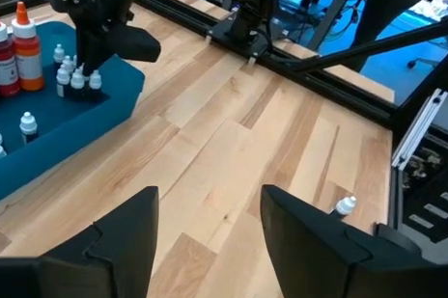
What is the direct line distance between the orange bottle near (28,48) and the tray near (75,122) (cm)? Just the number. 13.7
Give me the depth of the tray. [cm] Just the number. 35.8
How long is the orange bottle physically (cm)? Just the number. 11.7
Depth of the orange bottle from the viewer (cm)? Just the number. 40.6
